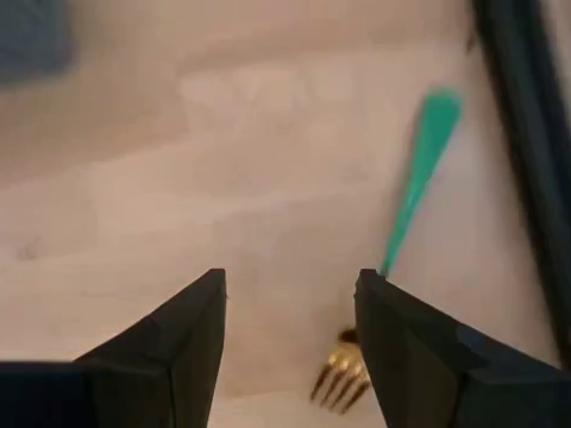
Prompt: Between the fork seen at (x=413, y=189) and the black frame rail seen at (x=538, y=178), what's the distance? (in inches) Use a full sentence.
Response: Measured in 3D, the distance from the fork seen at (x=413, y=189) to the black frame rail seen at (x=538, y=178) is 2.2 in.

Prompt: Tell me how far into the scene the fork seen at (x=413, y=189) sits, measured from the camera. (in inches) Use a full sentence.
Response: The fork seen at (x=413, y=189) has a depth from the camera of 7.8 in.

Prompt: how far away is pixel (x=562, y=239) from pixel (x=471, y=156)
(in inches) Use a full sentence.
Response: Measured in 3D, the distance from pixel (x=471, y=156) to pixel (x=562, y=239) is 2.2 in.

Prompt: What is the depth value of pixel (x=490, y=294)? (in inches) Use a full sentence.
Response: The camera sees pixel (x=490, y=294) at a depth of 7.8 in.

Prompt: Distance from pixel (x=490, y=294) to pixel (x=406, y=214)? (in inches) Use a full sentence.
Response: The straight-line distance between pixel (x=406, y=214) and pixel (x=490, y=294) is 2.3 in.

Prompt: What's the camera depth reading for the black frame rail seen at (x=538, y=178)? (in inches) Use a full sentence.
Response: The black frame rail seen at (x=538, y=178) lies at roughly 7.4 in from the camera.

